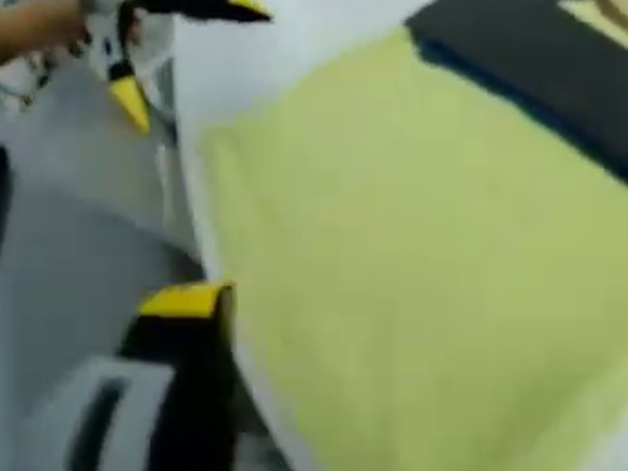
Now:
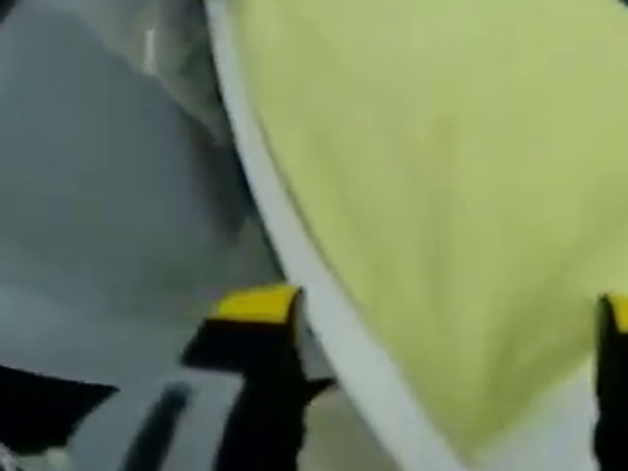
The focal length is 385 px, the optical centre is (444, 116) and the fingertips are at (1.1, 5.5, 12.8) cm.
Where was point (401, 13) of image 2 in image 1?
[348, 197]
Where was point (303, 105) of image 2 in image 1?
[271, 303]
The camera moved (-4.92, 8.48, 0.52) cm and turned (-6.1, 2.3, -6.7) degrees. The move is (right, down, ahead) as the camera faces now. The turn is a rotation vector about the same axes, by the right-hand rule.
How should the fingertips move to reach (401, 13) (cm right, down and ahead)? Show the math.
In image 1: (348, 197)
Lens distortion: small
Corrected for the turn = (348, 197) rotated by (6.1, -2.3, 6.7) degrees = (327, 143)
Disparity in y = 143 - 13 = 130 px
Pixels from centre = 143 - 116 = 27 px
Depth = (focal length · move down - pixels from centre · move ahead) / disparity = (385 · 8.48 - 27 · 0.52) / 130 = (3264.8 - 14.04) / 130 = 3250.76 / 130 = 25.0 cm
Right of the camera ≈ -2.8 cm
Down from the camera ≈ -6.9 cm
From the fingertips = (right, down, depth) - fingertips = (-2.8, -6.9, 25.0) - (1.1, 5.5, 12.8) = (-3.9, -12.4, 12.2) cm
If I closed now, would that point be between the fingertips? no
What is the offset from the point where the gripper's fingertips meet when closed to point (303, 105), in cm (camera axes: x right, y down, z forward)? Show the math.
In image 1: (271, 303)
Lens distortion: too large to triangulate
Depth by eye ≈ 19.8 cm
Right of the camera ≈ -7.6 cm
Down from the camera ≈ -0.6 cm
From the fingertips = (right, down, depth) - fingertips = (-7.6, -0.6, 19.8) - (1.1, 5.5, 12.8) = (-8.7, -6.1, 7.0) cm
If I closed now, would that point be between the fingertips? no
